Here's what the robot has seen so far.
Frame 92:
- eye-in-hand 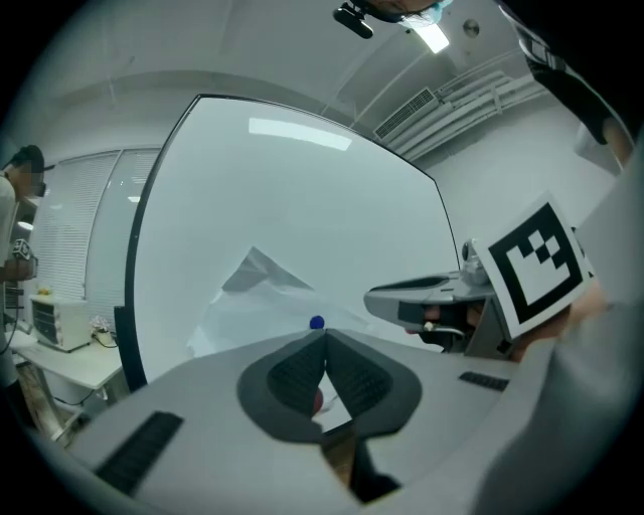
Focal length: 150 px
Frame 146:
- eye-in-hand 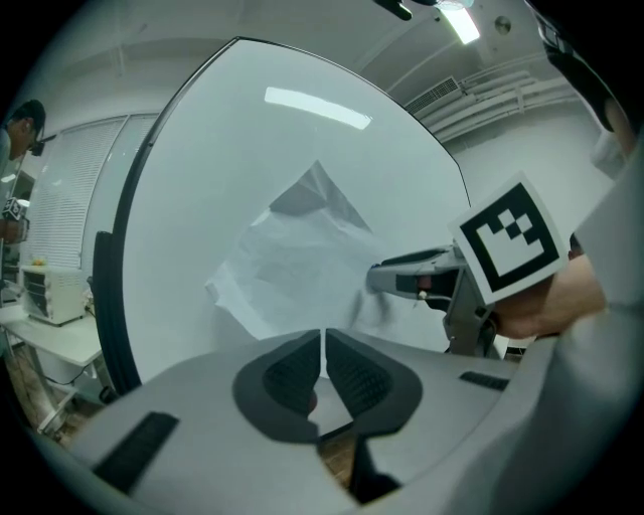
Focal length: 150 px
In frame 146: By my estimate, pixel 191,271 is 12.0 cm from the camera.
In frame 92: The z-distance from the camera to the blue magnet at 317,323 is 25.7 cm.
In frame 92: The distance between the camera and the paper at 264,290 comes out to 23.4 cm.
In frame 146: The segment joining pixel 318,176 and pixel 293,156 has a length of 5.2 cm.
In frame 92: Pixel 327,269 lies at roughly 29.5 cm from the camera.
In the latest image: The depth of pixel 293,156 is 17.9 cm.
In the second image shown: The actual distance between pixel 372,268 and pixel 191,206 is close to 22.7 cm.
